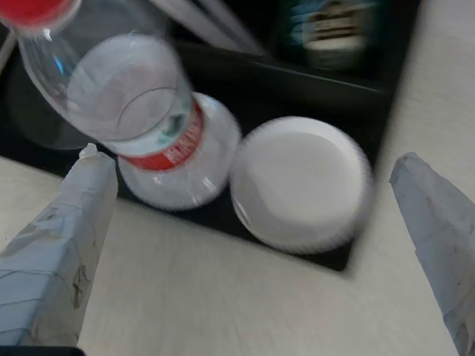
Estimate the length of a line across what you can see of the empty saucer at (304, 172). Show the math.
Actual size ≈ 9.3 cm
Opposite edges: (279, 249), (322, 122)
Size in pixels = sqrt((322 - 279)^2 + (249 - 122)^2) = 134 px
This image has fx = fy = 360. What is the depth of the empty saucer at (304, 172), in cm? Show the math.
Depth = focal length * actual size / size in pixels = 360 * 9.3 / 134 = 25.0 cm
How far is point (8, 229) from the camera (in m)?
0.29
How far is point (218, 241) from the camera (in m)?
0.26
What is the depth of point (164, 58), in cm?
16.9
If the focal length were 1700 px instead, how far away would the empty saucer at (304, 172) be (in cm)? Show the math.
Depth = focal length * actual size / size in pixels = 1700 * 9.3 / 134 = 118.0 cm
